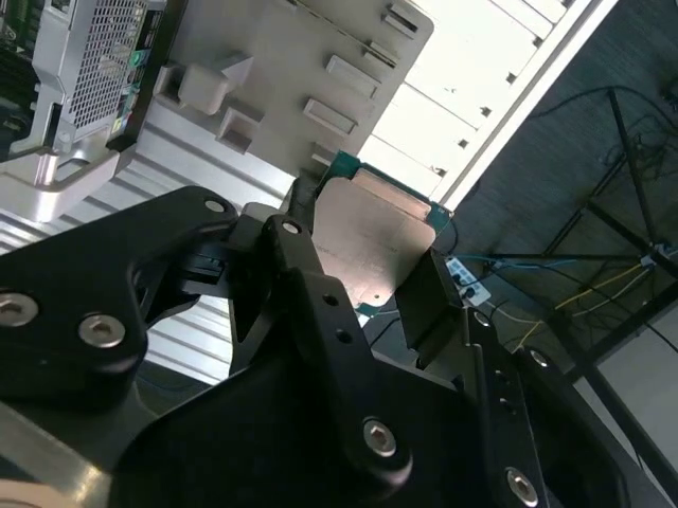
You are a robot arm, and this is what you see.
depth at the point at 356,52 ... 41 centimetres.
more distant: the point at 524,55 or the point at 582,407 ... The point at 524,55.
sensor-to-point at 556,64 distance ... 42 centimetres.
